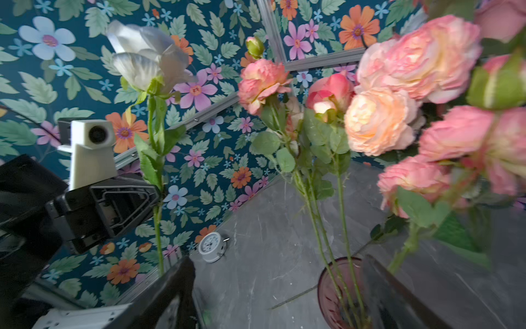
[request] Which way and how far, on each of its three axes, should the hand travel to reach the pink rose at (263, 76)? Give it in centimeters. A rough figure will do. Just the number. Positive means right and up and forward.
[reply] [-1, 7, 19]
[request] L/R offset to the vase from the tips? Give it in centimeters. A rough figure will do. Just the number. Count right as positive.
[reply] 8
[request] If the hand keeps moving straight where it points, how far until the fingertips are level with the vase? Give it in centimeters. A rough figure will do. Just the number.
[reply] 9
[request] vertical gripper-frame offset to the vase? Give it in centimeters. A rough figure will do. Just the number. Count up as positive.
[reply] -21
